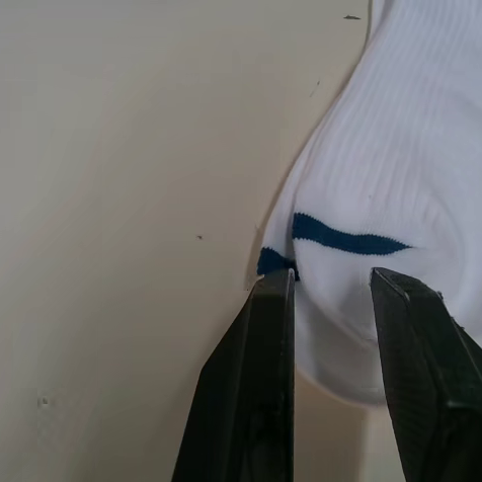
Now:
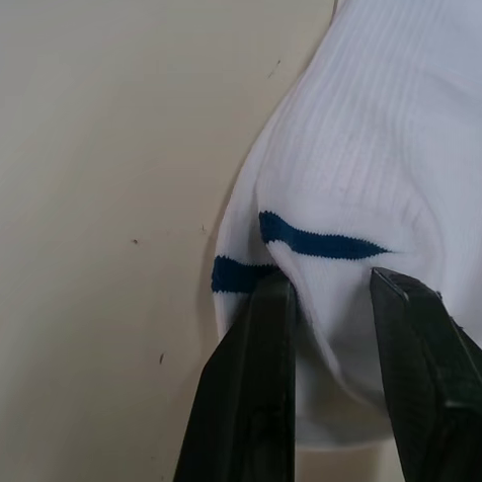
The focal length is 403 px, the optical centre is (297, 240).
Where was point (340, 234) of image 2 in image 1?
[373, 231]
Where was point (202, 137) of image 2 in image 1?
[250, 147]
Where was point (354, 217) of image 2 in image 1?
[386, 217]
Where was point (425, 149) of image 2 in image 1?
[449, 161]
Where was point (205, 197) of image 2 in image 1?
[253, 199]
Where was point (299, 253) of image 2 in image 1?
[338, 246]
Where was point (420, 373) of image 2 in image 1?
on the gripper
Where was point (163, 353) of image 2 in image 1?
[218, 330]
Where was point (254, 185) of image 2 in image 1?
[300, 188]
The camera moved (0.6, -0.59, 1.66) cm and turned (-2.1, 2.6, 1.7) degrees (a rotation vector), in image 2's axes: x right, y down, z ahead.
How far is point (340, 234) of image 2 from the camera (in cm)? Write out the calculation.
Match in image 1: (373, 231)
Lens distortion: small
With the camera's turn undone = (373, 231) rotated by (2.1, -2.6, -1.7) degrees = (354, 214)
Shift in y = 214 - 234 = -20 px
Pixels from centre = 214 - 240 = -26 px
Depth = (focal length · move down - pixels from centre · move ahead) / shift = (403 · (-0.59) - (-26) · 1.66) / (-20) = (-237.77 - (-43.16)) / (-20) = -194.61 / (-20) = 9.7 cm
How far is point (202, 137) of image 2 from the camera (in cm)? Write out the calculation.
Match in image 1: (250, 147)
Lens distortion: small
With the camera's turn undone = (250, 147) rotated by (2.1, -2.6, -1.7) degrees = (228, 132)
Shift in x = 228 - 202 = 26 px
Pixels from centre = 228 - 297 = -69 px
Depth = (focal length · move right - pixels from centre · move ahead) / shift = (403 · 0.6 - (-69) · 1.66) / 26 = (241.8 - (-114.54)) / 26 = 356.34 / 26 = 13.7 cm
